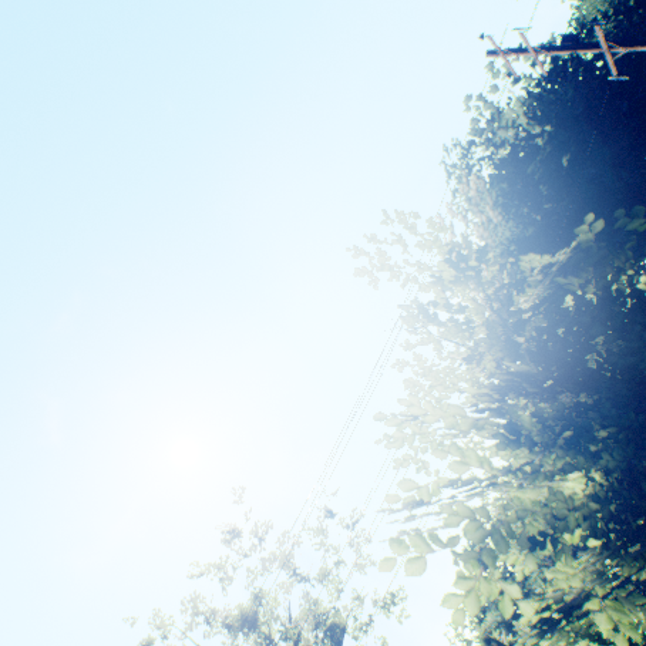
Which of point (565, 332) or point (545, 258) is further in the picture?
point (545, 258)

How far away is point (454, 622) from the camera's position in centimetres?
148

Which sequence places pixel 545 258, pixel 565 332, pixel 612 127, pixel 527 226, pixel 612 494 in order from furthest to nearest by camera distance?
1. pixel 527 226
2. pixel 612 127
3. pixel 545 258
4. pixel 565 332
5. pixel 612 494

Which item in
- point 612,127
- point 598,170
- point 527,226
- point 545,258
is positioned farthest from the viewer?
point 527,226

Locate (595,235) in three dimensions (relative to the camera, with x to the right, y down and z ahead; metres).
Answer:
(26.95, -8.42, 47.15)

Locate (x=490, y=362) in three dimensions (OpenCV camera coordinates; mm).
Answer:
(804, 197, 2224)

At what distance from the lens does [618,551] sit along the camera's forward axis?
1.78 m

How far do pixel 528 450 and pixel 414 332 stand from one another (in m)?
0.91

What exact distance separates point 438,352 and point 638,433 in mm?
996

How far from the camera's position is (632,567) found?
1726 mm

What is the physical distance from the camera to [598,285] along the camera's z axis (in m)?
2.17

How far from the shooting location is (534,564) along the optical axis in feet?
5.58

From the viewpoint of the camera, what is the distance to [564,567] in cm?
170

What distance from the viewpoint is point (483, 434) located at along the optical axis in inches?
110

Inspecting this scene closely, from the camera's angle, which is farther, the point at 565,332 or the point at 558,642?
the point at 565,332

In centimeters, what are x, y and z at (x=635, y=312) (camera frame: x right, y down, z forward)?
(130, -3, 197)

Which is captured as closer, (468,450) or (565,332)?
(468,450)

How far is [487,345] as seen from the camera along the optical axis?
7.96 ft

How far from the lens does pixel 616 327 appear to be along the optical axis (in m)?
2.09

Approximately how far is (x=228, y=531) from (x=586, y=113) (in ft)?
143

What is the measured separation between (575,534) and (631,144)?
4641 cm

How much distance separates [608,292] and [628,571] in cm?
110

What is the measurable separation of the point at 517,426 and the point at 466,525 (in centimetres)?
64
